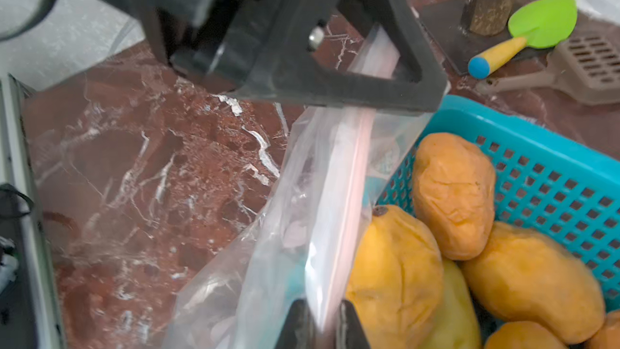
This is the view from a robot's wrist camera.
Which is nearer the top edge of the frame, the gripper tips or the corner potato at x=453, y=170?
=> The corner potato at x=453, y=170 is closer to the top edge than the gripper tips.
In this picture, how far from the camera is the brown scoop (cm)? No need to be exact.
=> Close to 37 cm.
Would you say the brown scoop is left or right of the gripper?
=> My answer: right.
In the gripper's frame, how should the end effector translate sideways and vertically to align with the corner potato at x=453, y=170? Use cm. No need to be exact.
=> Go 9 cm right and 4 cm down.
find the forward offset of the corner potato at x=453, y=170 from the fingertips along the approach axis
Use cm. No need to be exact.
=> 13 cm or so.
